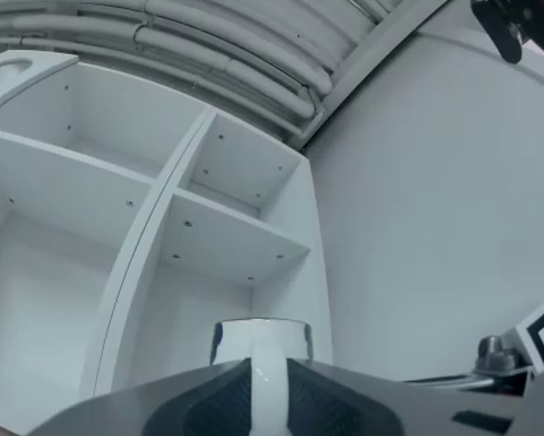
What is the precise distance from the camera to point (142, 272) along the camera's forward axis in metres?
0.201

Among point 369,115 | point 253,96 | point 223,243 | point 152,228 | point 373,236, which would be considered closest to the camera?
point 152,228

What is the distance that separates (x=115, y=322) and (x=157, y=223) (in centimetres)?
12.8

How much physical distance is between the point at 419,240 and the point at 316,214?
0.362m

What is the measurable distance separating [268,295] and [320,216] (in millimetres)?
638

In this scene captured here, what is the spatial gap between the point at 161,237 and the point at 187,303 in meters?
0.196

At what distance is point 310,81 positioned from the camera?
0.936 meters

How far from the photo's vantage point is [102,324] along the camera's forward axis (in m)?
0.136

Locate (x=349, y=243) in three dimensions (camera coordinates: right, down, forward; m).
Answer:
(0.311, 0.093, 0.762)

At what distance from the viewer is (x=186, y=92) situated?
110.8cm

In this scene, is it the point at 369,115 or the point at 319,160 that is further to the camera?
the point at 319,160

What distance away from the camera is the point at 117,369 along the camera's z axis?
0.132 m

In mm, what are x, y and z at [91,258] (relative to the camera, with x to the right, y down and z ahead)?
(-393, 70, 338)

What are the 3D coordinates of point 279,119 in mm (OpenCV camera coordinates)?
(45, -566, 1119)

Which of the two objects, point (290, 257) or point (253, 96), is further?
point (253, 96)

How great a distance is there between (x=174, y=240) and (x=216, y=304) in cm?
19.5

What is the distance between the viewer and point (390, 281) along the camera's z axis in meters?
0.547

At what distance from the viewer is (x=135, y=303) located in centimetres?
19.1

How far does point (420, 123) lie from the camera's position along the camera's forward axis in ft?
2.292

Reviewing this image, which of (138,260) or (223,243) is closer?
(138,260)

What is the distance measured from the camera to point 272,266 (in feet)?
1.392

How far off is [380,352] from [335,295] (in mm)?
270

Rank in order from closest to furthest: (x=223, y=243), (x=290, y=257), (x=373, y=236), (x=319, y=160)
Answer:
1. (x=223, y=243)
2. (x=290, y=257)
3. (x=373, y=236)
4. (x=319, y=160)
